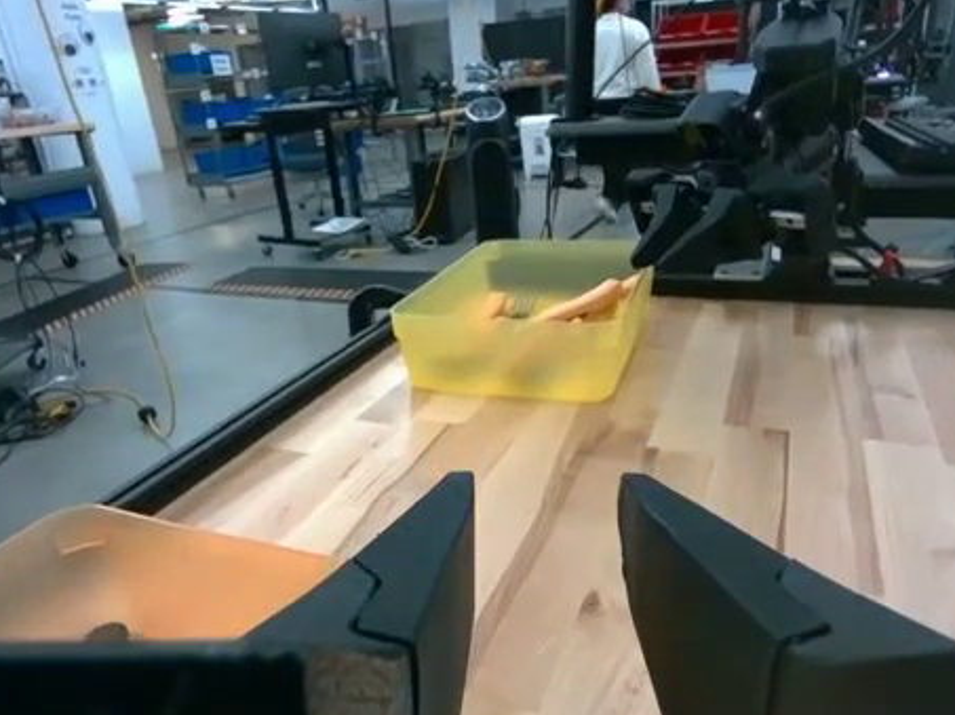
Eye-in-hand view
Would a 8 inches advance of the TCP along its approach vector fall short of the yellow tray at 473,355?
yes
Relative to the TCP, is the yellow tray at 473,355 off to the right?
no
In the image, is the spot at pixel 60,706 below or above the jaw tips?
below
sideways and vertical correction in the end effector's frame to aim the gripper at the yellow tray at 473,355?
0.9 inches left and 4.2 inches down
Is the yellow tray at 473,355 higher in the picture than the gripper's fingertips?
yes
